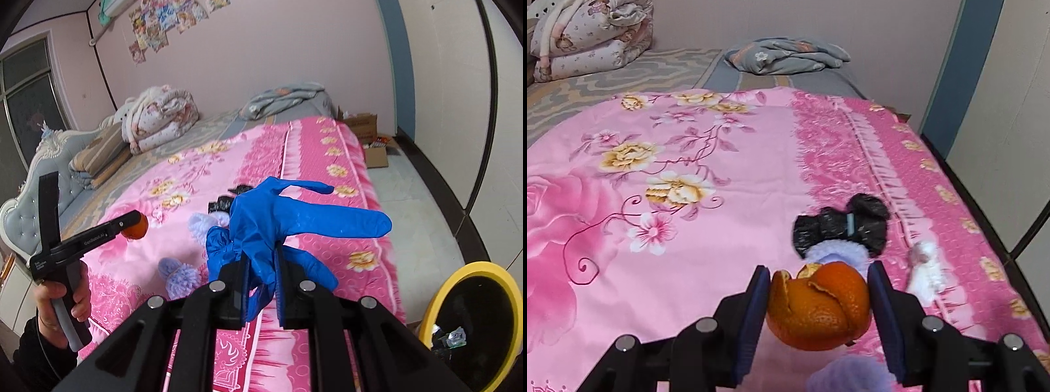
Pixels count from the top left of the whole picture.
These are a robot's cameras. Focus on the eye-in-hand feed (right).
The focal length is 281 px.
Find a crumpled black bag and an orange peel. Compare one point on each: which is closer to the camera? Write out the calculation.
Crumpled black bag: pixel (841, 230), depth ≈ 32.0 cm
Orange peel: pixel (818, 306), depth ≈ 10.7 cm
Compare the depths: 10.7 < 32.0
Answer: orange peel
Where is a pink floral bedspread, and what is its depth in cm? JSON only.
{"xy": [590, 211], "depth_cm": 28.1}
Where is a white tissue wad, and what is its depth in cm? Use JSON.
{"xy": [925, 266], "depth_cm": 29.2}
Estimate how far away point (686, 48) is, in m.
1.357
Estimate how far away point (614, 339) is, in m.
0.184
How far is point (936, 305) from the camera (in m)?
0.282
